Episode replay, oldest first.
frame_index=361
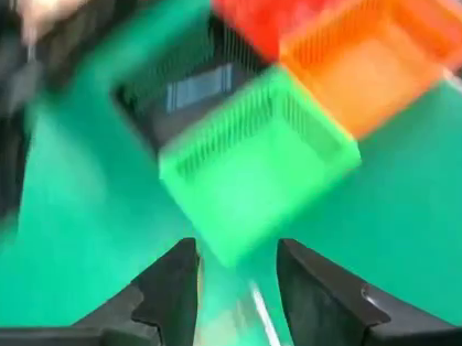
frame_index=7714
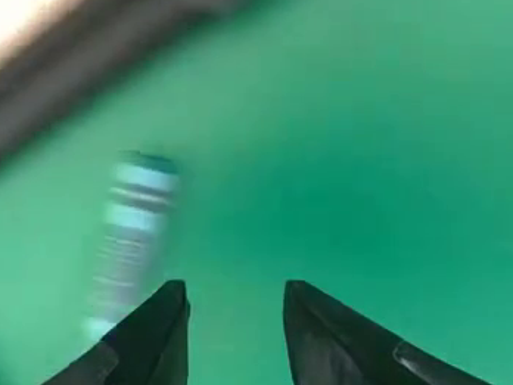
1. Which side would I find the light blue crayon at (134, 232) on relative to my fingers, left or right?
left
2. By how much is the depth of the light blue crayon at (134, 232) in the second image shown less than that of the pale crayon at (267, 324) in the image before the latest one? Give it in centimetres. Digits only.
20.1
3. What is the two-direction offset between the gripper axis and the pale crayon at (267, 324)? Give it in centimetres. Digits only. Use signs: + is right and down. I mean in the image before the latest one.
[5.1, 18.1]
